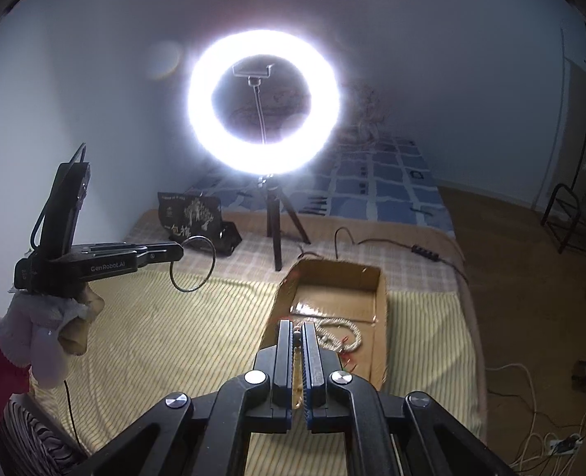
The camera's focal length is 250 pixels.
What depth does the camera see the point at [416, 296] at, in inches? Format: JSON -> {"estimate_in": 17.8}
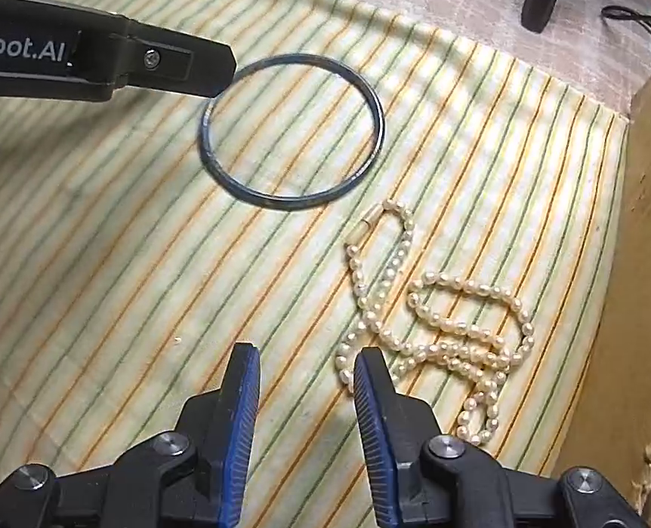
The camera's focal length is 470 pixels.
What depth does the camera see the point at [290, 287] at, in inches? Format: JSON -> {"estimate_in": 6.0}
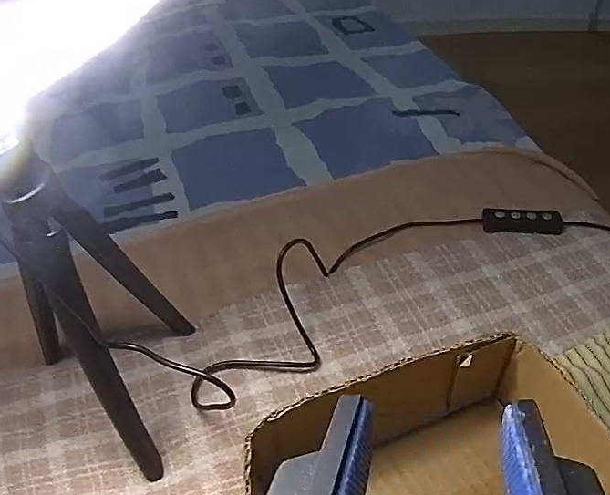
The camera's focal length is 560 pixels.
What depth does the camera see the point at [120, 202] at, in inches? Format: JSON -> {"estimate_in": 21.0}
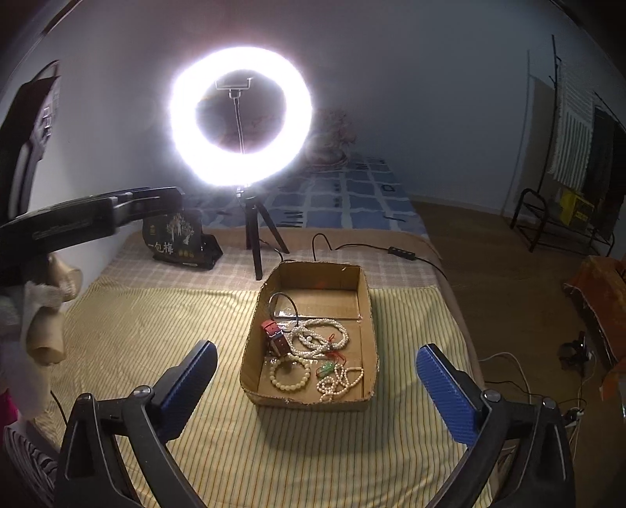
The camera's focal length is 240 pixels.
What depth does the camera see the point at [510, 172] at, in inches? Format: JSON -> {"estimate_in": 53.5}
